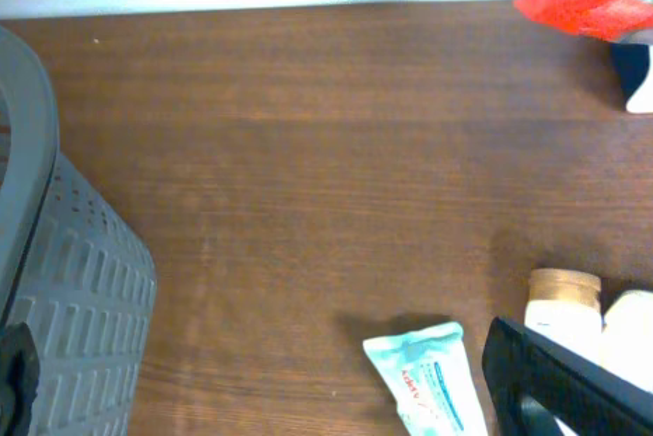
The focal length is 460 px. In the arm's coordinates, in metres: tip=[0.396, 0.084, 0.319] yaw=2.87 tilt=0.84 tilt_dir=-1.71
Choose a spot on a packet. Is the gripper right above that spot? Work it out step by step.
Packet: at (419, 358)
Spot straight below the gripper: (314, 360)
Error right in the image ≈ 0.085 m
Error up in the image ≈ 0.002 m
Image right, in the arm's axes = (cos(yaw), sin(yaw)) = (cos(2.87), sin(2.87)) = (-0.963, 0.268)
Image up, in the arm's axes = (-sin(yaw), cos(yaw)) = (-0.268, -0.963)
Move = error right · image right + error up · image up = 0.085 · (-0.963, 0.268) + 0.002 · (-0.268, -0.963) = (-0.082, 0.021) m
New position = tip + move = (0.396, 0.084) + (-0.082, 0.021) = (0.314, 0.105) m
Distance to move = √((-0.082)² + 0.021²) = 0.085 m
Lined up (within 0.02 m)? 0.085 ≥ 0.02, so no
